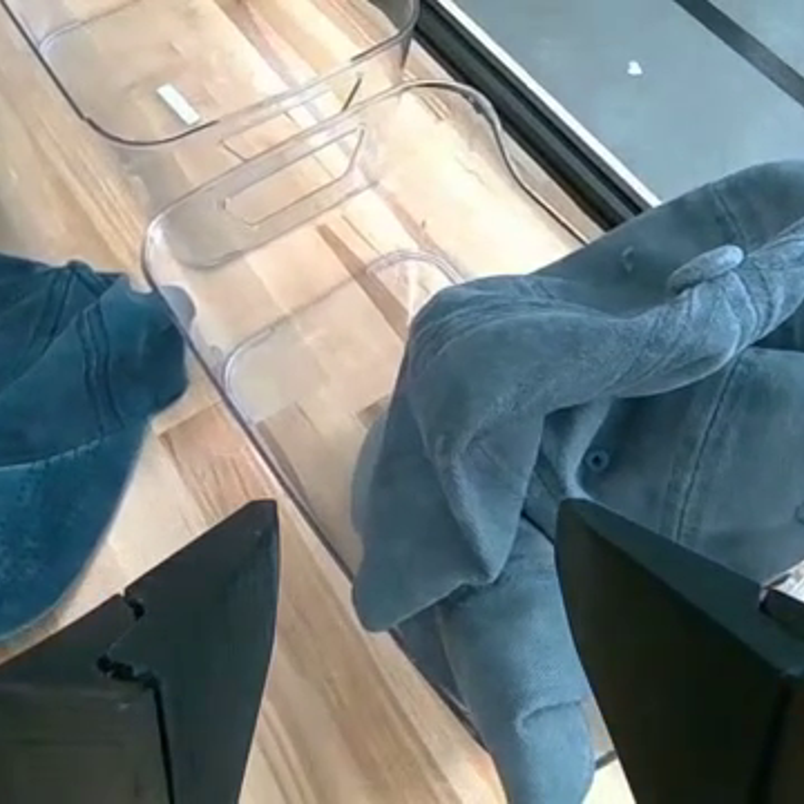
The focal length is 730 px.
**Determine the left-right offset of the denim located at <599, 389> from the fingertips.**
42 mm to the right

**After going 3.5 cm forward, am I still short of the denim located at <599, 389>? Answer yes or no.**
yes

